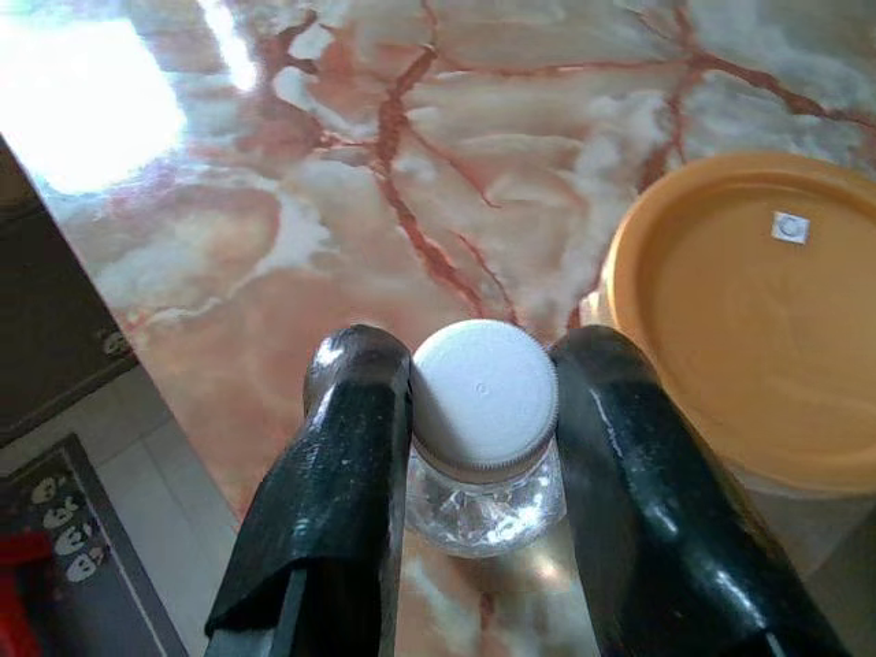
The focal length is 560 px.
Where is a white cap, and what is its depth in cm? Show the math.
Location: (485, 393)
Opposite edges: (485, 320), (485, 481)
Apparent size = 481 − 320 = 161 px
Real size ≈ 2.8 cm
Depth = focal length × real size ÷ apparent size = 560 × 2.8 ÷ 161 = 9.7 cm
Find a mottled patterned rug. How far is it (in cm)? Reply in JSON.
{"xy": [89, 601], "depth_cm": 85.7}
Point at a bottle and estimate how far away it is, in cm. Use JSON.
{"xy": [485, 485], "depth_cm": 9.6}
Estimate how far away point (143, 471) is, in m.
0.929
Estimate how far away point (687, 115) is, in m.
0.281
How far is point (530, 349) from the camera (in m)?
0.097
